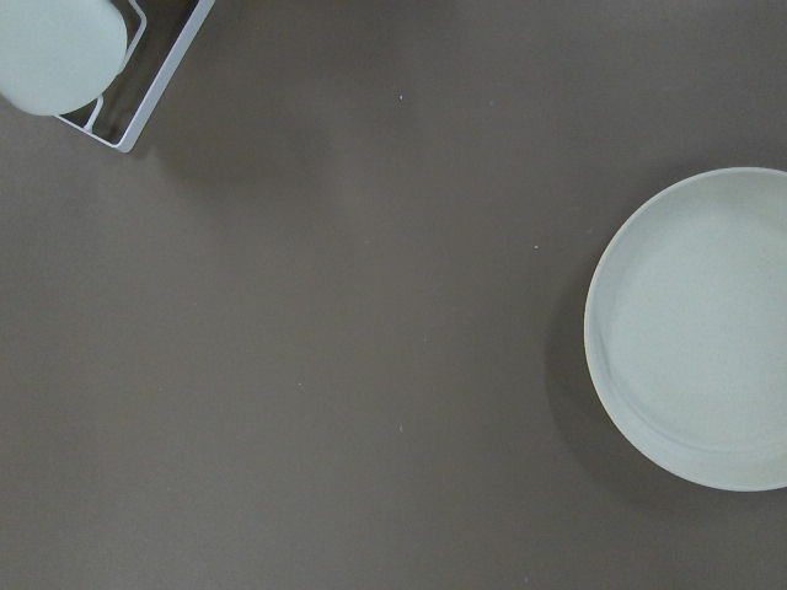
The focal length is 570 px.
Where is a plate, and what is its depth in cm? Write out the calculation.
Location: (686, 304)
Endpoints: (685, 180), (685, 478)
Apparent size = 478 − 180 = 298 px
True size ≈ 18.3 cm
Depth = focal length × true size / apparent size = 570 × 18.3 / 298 = 35.0 cm
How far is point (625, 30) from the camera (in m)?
0.376
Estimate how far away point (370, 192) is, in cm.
37.8
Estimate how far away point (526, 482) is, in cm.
37.5
